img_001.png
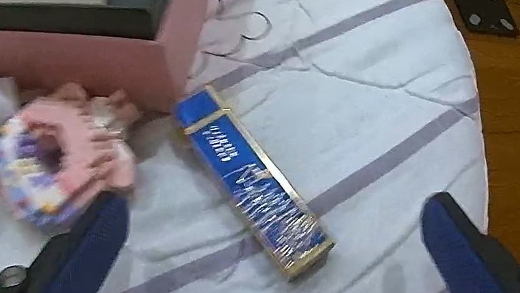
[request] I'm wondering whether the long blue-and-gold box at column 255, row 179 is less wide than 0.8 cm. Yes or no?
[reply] No
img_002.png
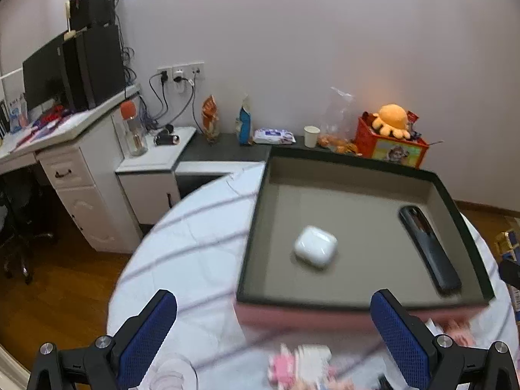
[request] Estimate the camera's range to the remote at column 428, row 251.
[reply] 26.1 cm
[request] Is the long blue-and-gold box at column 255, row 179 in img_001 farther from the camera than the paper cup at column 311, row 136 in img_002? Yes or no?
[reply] No
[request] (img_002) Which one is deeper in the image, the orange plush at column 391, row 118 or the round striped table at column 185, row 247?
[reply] The orange plush
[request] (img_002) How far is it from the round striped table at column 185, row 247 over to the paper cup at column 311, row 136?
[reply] 93.2 cm
